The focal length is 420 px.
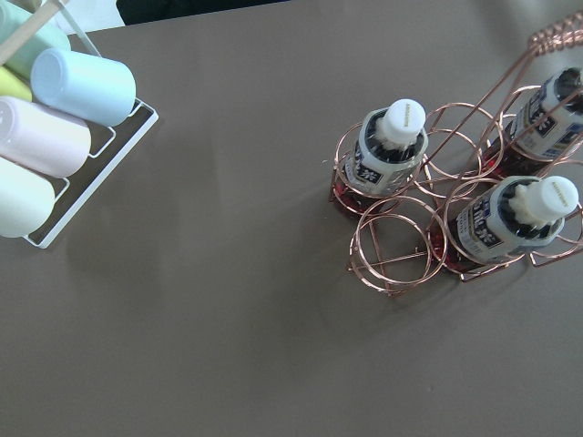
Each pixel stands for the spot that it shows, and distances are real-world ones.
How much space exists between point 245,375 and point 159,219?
0.219 m

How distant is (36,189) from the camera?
43.9 centimetres

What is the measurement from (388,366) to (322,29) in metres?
0.471

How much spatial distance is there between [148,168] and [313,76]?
0.260 metres

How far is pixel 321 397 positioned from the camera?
0.468m

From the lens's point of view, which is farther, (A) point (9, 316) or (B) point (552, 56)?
(B) point (552, 56)

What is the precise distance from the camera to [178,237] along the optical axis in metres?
0.530

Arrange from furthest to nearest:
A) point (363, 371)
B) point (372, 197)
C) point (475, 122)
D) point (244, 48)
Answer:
1. point (244, 48)
2. point (475, 122)
3. point (363, 371)
4. point (372, 197)

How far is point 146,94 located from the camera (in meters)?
0.596

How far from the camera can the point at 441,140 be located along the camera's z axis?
0.560 metres

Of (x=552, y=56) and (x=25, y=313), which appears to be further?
(x=552, y=56)

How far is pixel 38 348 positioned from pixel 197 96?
1.229ft

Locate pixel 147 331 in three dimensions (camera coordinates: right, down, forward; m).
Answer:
(-0.169, 0.130, 0.496)

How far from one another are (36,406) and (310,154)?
43.8 cm

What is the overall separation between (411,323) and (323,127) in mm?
275

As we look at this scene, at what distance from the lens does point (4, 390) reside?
480 mm

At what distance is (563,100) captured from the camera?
13.88 inches

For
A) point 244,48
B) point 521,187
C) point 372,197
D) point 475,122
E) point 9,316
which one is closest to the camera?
point 521,187

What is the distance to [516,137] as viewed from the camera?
429 millimetres

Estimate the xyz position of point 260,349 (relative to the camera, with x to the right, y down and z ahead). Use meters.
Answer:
(-0.035, 0.147, 0.486)

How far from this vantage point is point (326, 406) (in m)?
0.465

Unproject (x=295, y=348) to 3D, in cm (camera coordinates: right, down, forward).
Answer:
(0.4, 14.6, 48.5)

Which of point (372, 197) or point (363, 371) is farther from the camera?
point (363, 371)
